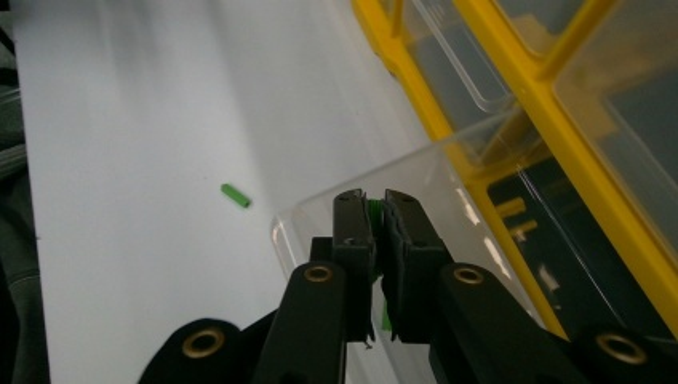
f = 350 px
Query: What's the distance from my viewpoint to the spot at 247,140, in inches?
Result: 10.6 in
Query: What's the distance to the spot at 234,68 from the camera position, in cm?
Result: 29.5 cm
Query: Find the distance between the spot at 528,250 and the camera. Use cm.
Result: 21.0 cm
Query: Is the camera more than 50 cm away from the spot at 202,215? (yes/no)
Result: No
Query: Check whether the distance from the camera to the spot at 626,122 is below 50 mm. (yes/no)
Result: No
